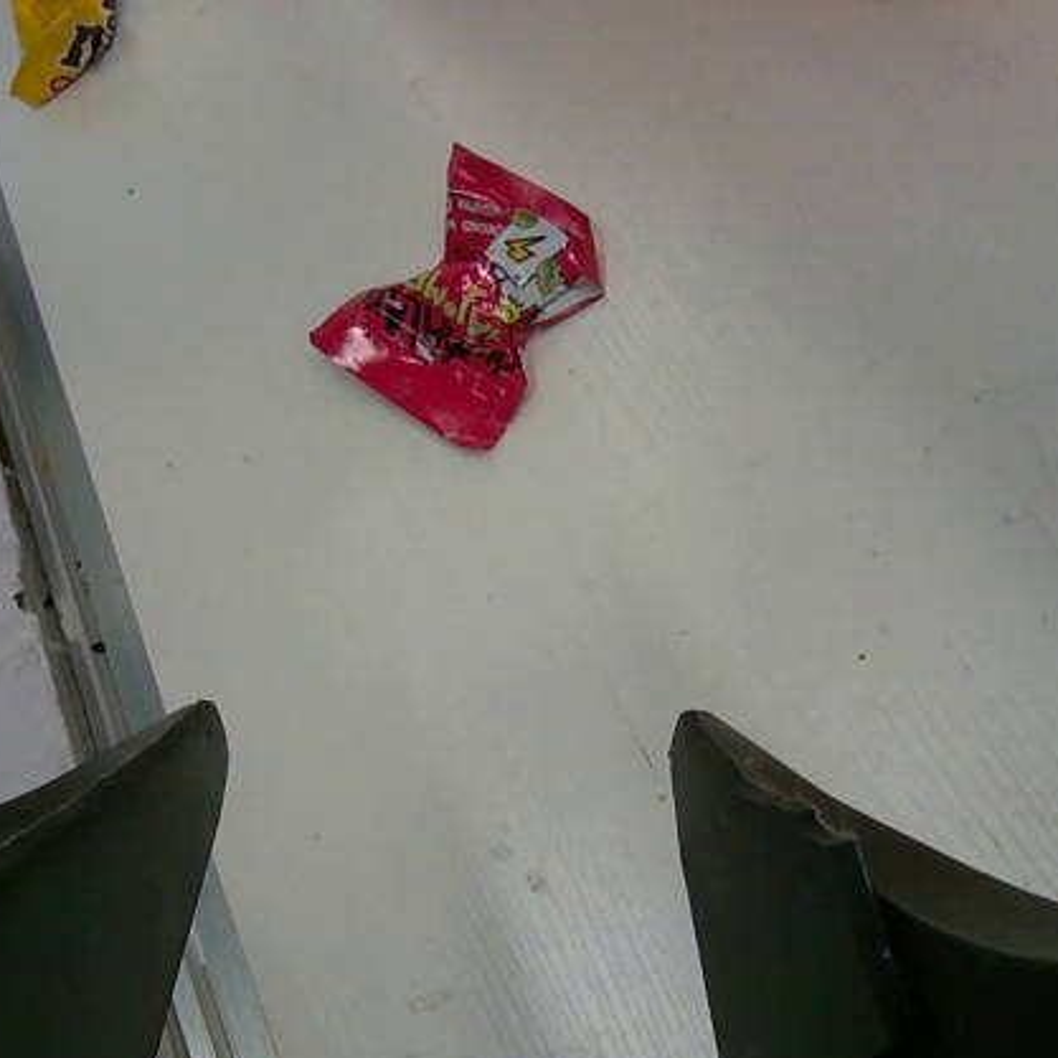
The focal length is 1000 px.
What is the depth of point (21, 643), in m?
0.41
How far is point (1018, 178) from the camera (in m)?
0.32
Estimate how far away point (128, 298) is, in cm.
44.7
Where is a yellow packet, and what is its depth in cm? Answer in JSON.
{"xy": [67, 36], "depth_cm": 47.7}
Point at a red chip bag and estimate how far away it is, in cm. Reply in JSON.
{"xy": [432, 341], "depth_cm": 36.6}
